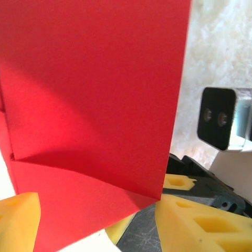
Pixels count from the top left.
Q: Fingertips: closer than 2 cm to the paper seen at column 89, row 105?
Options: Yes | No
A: No
